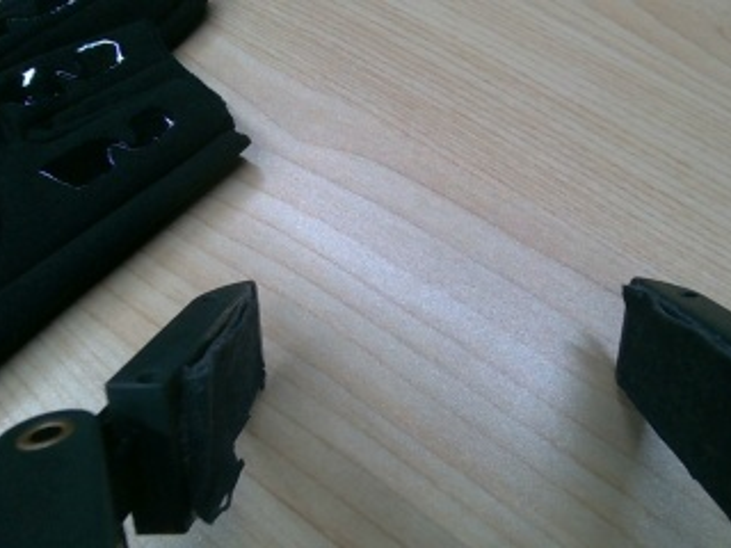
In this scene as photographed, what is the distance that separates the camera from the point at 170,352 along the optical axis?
0.068m

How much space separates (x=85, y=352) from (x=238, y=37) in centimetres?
10.4

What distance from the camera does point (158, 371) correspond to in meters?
0.063

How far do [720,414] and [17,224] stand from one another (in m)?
0.135

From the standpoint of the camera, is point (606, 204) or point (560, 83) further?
point (560, 83)

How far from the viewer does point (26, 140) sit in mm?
120

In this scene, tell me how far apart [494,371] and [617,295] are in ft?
0.115

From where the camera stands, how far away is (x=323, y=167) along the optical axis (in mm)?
132

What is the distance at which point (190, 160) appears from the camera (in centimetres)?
12.5

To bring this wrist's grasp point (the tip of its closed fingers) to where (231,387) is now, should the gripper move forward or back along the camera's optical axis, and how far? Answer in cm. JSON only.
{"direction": "back", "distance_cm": 3.6}

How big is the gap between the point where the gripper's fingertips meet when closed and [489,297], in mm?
13

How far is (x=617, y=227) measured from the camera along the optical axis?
0.119 metres

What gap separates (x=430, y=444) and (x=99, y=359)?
0.073 m

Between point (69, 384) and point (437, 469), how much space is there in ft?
0.257

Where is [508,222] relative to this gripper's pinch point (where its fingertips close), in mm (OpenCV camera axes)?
(19, -19, 9)

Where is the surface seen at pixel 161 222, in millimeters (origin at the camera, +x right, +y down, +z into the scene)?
(-50, -13, 125)

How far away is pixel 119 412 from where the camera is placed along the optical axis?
0.203 ft

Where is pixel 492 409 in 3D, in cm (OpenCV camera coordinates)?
(2.6, 2.8, 10.0)

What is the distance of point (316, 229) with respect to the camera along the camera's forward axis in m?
0.123

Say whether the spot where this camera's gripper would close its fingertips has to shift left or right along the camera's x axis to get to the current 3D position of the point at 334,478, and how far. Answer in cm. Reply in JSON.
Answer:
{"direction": "left", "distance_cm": 2.2}

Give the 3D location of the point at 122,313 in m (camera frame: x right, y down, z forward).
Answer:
(-0.054, 0.009, 0.115)

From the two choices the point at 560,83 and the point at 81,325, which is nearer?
the point at 81,325

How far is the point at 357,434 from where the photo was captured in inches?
3.92
